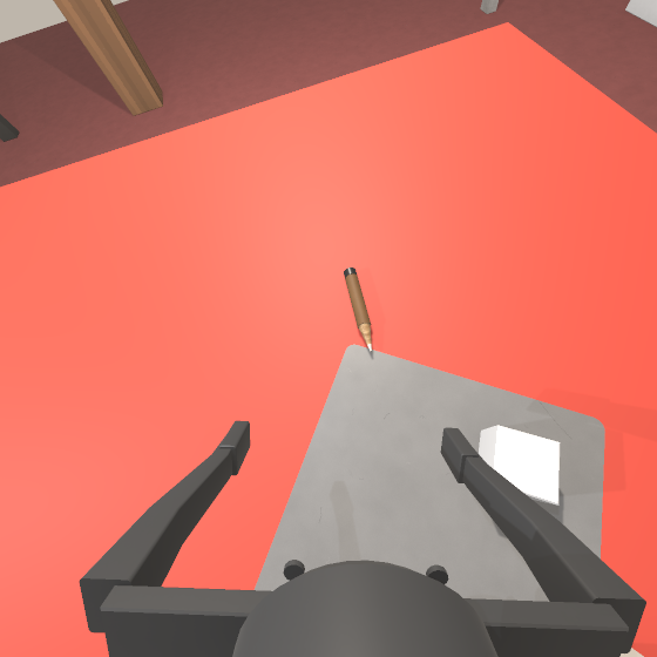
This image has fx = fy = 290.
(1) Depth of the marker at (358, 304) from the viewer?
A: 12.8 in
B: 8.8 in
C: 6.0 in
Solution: A
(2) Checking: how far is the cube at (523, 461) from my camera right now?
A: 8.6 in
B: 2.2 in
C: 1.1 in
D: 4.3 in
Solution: A
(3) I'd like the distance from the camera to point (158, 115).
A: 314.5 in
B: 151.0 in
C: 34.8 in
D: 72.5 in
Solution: D
